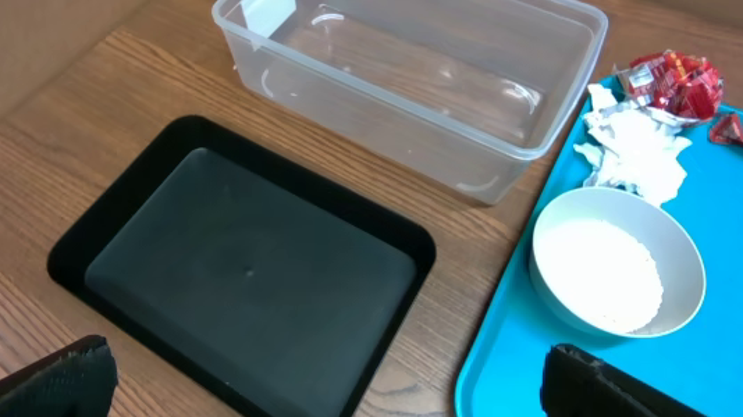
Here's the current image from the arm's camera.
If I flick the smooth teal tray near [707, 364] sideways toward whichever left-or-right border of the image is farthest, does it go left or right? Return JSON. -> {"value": "left"}
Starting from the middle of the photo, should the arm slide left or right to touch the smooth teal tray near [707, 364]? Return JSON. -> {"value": "right"}
